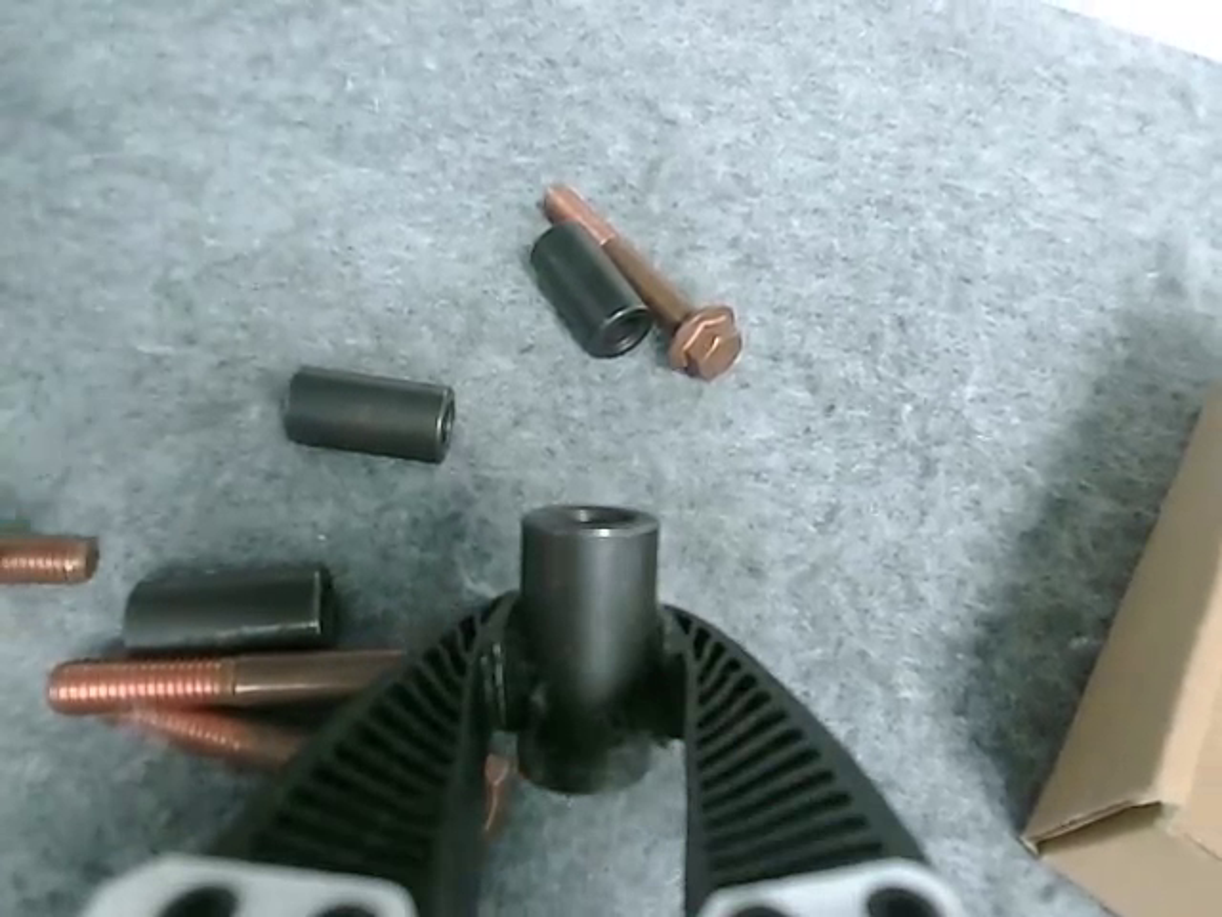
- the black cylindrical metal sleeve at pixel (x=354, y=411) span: 3.5 centimetres
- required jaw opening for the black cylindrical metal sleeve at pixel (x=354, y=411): 1.6 centimetres
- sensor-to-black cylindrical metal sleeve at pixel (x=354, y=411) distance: 18.2 centimetres
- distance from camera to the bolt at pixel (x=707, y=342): 20.8 centimetres
